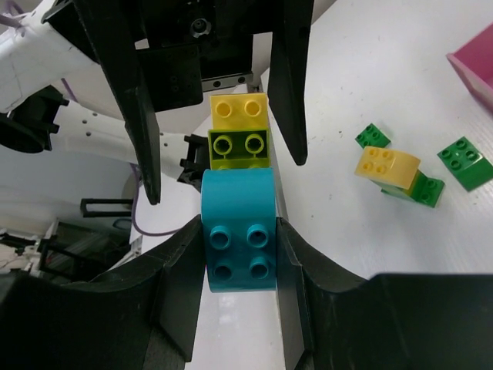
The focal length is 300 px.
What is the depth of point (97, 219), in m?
2.71
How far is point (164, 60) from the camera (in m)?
0.19
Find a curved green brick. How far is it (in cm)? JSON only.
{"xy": [464, 161], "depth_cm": 30.9}
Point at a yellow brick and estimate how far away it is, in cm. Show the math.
Location: (235, 111)
Edges: (211, 112), (267, 110)
Apparent span = √((267 - 211)² + (112 - 110)²) = 56 px
Physical span ≈ 3.1 cm
Depth = focal length · physical span / apparent span = 300 · 3.1 / 56 = 16.6 cm
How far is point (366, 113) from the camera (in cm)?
44.7
